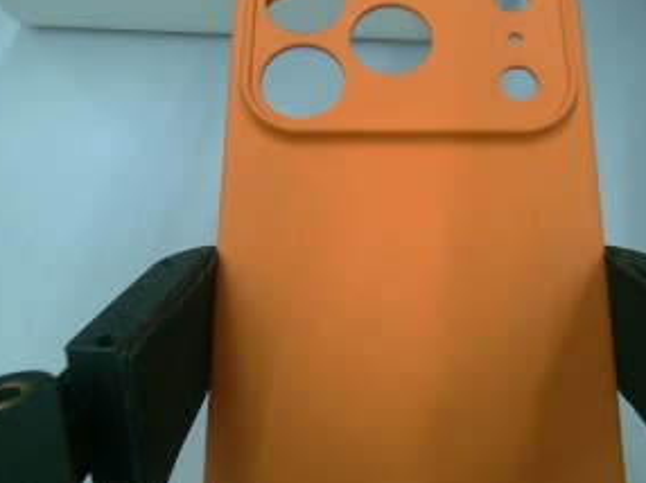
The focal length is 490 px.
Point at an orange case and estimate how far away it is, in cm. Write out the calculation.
Position in the image: (416, 398)
Endpoints: (220, 246), (601, 246)
Apparent size = 601 - 220 = 381 px
True size ≈ 6.8 cm
Distance = focal length * true size / apparent size = 490 * 6.8 / 381 = 8.7 cm
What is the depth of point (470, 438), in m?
0.080
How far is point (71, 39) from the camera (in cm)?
28.4
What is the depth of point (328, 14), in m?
0.234
